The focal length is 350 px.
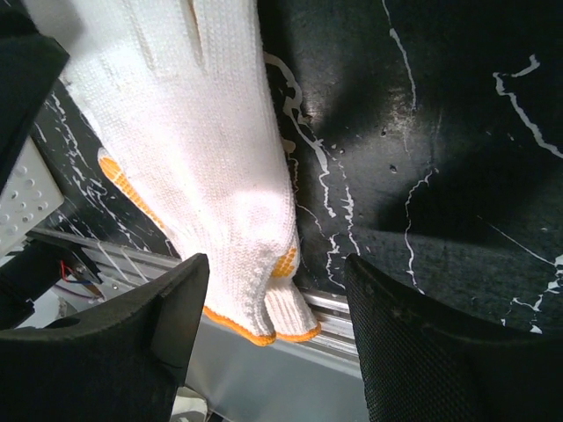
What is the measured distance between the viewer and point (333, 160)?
0.467 feet

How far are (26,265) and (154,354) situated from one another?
47.2 cm

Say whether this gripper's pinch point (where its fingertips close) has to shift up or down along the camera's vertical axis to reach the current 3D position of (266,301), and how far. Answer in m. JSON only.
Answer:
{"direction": "down", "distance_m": 0.038}

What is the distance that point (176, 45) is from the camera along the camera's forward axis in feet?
0.42

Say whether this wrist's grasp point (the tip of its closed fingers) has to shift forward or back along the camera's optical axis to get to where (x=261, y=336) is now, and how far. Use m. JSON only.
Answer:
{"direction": "forward", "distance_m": 0.042}

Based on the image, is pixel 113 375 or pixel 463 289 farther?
pixel 463 289

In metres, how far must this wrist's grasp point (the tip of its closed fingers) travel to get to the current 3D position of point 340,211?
0.04

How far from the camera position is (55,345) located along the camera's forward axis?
48 mm

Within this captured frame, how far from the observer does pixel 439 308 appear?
8.6cm

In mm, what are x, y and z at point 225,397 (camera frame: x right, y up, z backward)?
(-95, -307, -574)

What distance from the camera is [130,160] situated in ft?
0.62

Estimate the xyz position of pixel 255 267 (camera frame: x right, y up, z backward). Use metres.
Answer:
(-0.014, -0.028, -0.181)

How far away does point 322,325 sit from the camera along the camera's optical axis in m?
0.24

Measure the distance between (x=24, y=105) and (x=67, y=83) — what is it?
0.06 metres

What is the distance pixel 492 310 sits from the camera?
0.15 meters

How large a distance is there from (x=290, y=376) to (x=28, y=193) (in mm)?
293

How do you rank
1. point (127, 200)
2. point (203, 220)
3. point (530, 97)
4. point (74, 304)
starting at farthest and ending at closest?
point (74, 304), point (127, 200), point (203, 220), point (530, 97)

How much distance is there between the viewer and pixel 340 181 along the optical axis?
148 mm

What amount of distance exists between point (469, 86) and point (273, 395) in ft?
1.36

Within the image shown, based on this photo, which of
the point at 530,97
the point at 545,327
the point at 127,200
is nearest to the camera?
the point at 530,97

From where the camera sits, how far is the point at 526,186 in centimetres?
11.0

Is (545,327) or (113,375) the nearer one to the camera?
(113,375)

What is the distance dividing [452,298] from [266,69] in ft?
0.43

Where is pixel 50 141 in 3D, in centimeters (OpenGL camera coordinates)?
(-18.1, 5.8, -26.7)

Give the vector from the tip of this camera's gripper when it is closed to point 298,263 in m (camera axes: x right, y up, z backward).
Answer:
(0.012, -0.008, -0.046)

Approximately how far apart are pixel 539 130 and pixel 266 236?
0.12 meters

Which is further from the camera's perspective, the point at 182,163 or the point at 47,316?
the point at 47,316
